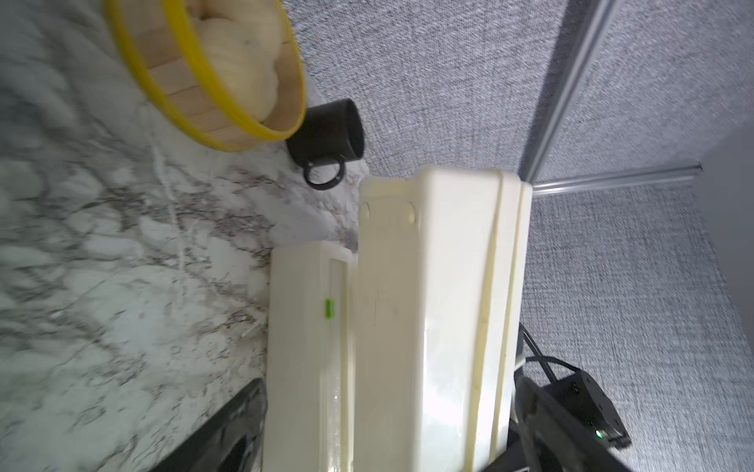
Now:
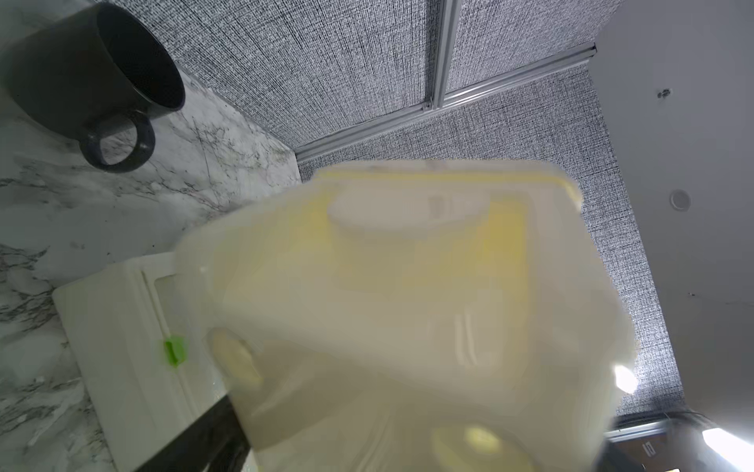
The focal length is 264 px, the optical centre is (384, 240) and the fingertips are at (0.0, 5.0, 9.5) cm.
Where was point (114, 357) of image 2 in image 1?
[291, 301]
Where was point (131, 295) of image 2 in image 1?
[318, 263]
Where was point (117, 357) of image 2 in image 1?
[294, 302]
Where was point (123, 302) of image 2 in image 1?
[312, 266]
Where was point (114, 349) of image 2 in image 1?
[294, 295]
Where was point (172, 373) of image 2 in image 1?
[327, 324]
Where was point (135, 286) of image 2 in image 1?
[322, 258]
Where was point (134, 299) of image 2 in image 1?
[319, 266]
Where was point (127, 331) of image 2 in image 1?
[307, 286]
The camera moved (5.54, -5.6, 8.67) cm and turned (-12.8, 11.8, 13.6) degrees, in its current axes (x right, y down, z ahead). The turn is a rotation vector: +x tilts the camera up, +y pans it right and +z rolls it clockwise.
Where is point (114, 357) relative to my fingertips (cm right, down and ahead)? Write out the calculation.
Match in image 1: (291, 301)
Lens distortion: small
With the camera's turn undone = (291, 301) rotated by (12.8, -11.8, -13.6) degrees = (241, 272)
Shift in x = 241 - 114 = 127 px
Pixels from centre = 241 - 384 = -143 px
Depth = (focal length · move right - pixels from centre · move ahead) / shift = (264 · 5.54 - (-143) · 8.67) / 127 = (1462.56 - (-1239.81)) / 127 = 2702.37 / 127 = 21.3 cm
Right of the camera ≈ -22.0 cm
Down from the camera ≈ 8.9 cm
From the fingertips = (right, down, depth) - fingertips = (-22.0, 8.9, 21.3) - (0.0, 5.0, 9.5) = (-22.0, 3.9, 11.8) cm
Between the fingers? no
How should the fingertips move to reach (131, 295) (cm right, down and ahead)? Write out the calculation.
Match in image 1: (318, 263)
Lens distortion: small
With the camera's turn undone = (318, 263) rotated by (12.8, -11.8, -13.6) degrees = (257, 226)
Shift in x = 257 - 131 = 126 px
Pixels from centre = 257 - 384 = -127 px
Depth = (focal length · move right - pixels from centre · move ahead) / shift = (264 · 5.54 - (-127) · 8.67) / 126 = (1462.56 - (-1101.09)) / 126 = 2563.65 / 126 = 20.3 cm
Right of the camera ≈ -19.6 cm
Down from the camera ≈ 4.0 cm
From the fingertips = (right, down, depth) - fingertips = (-19.6, 4.0, 20.3) - (0.0, 5.0, 9.5) = (-19.6, -1.0, 10.8) cm
Between the fingers? no
